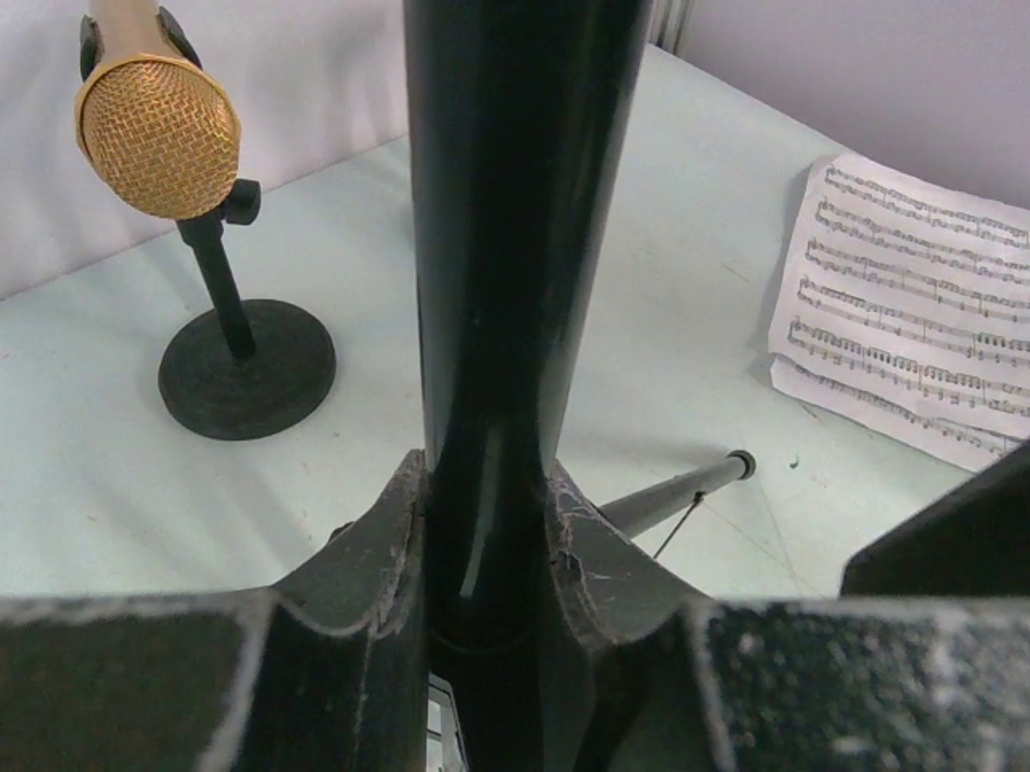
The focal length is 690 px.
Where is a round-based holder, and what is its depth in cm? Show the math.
Pixel: (232, 398)
Endpoints: (163, 396), (332, 345)
Apparent size = √((332 - 163)² + (396 - 345)²) = 177 px
Real size ≈ 11.0 cm
Distance from the camera = focal length × real size / apparent size = 690 × 11.0 / 177 = 42.9 cm
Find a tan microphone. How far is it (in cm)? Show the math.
Pixel: (156, 121)
Endpoints: (76, 110), (232, 110)
Apparent size = 232 - 76 = 156 px
Real size ≈ 4.6 cm
Distance from the camera = focal length × real size / apparent size = 690 × 4.6 / 156 = 20.3 cm
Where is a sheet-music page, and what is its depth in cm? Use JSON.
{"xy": [924, 322], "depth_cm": 52.9}
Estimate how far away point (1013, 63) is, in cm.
58.0
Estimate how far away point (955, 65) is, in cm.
61.3
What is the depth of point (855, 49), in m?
0.669
